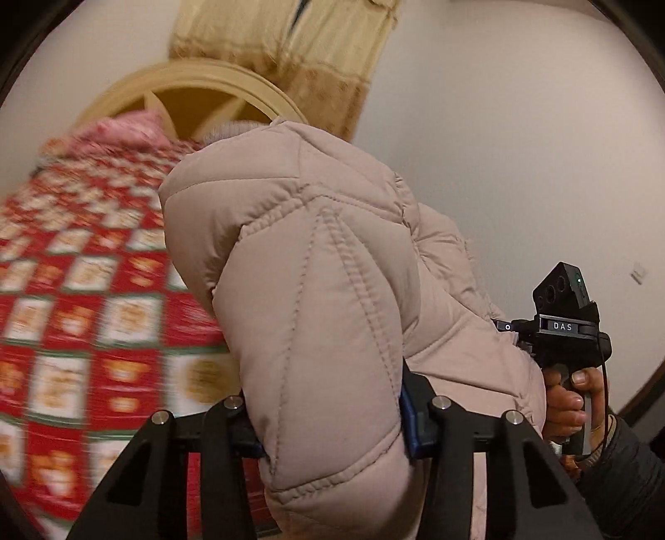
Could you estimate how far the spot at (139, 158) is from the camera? The spot at (139, 158) has a depth from the camera of 73.9 centimeters.
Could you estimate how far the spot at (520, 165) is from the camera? The spot at (520, 165) has a depth from the camera of 102.5 centimeters.
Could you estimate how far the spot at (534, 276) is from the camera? The spot at (534, 276) has a depth from the camera of 104.0 centimeters.
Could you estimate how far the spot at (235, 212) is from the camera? The spot at (235, 212) has a depth from the camera of 8.8 centimeters.
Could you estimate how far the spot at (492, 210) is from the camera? The spot at (492, 210) has a depth from the camera of 123.5 centimeters.
